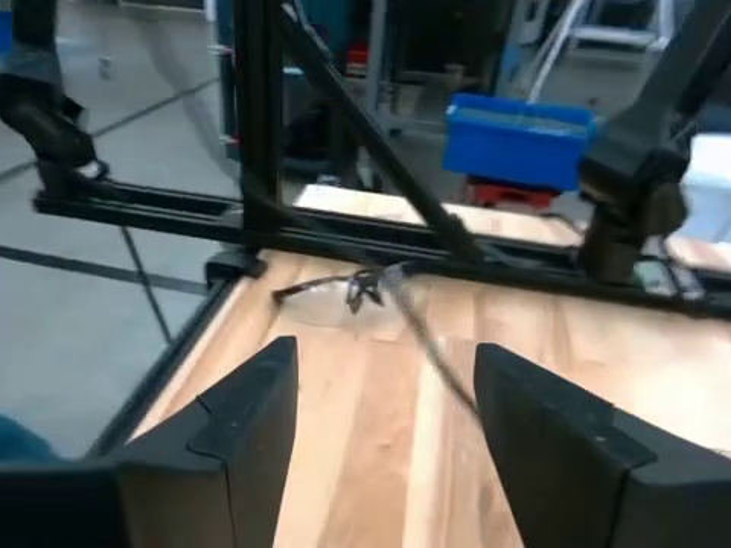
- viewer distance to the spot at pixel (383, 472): 31.5 cm
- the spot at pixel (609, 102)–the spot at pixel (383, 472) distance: 435.5 cm
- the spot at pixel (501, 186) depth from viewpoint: 197.3 cm
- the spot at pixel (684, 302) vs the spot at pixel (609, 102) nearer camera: the spot at pixel (684, 302)
